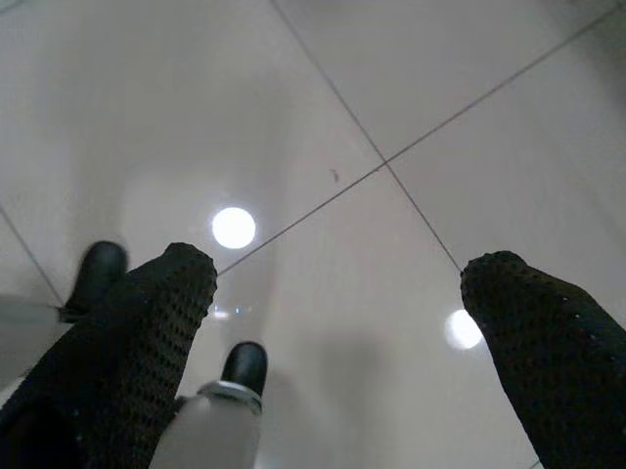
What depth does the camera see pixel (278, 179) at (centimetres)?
64.9 cm, roughly.
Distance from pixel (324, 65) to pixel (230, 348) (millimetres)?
About 494 mm, straight-line.
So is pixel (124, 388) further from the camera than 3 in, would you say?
no
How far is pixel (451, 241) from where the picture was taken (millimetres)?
670 mm, roughly.
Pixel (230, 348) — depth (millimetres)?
The depth is 617 mm.
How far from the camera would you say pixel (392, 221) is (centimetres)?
Approximately 66.3 cm.
